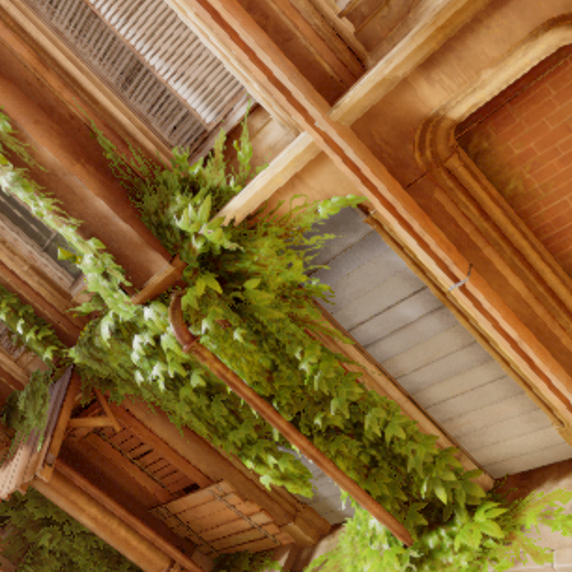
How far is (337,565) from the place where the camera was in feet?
26.3

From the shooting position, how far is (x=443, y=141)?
5.08m

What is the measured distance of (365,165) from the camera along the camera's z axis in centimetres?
494

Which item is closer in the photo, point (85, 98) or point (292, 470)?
point (85, 98)

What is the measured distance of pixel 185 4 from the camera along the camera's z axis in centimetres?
498

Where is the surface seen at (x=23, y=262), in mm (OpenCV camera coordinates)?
(-3448, -285, 7897)

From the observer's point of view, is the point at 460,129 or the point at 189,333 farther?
the point at 189,333

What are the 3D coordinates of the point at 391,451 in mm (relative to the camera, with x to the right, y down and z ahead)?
(1256, 1984, 7020)

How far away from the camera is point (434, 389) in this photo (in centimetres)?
678

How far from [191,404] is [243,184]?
321cm

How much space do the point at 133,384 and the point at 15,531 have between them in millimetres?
5269

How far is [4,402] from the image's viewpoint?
9835 mm

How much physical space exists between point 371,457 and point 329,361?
1442 mm

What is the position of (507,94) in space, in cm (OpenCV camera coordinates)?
(179, -154, 491)

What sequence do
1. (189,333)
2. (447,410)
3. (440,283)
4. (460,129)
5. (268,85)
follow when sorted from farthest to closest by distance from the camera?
1. (447,410)
2. (189,333)
3. (440,283)
4. (460,129)
5. (268,85)

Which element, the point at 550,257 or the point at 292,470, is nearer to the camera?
the point at 550,257

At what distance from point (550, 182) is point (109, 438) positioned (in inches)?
304

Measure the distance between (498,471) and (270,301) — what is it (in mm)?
3592

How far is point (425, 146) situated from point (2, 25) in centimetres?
409

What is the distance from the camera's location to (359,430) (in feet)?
22.7

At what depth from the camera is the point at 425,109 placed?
4750mm

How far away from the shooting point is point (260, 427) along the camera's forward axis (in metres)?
7.53

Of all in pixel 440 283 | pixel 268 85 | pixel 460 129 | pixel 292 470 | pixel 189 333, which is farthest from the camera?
pixel 292 470
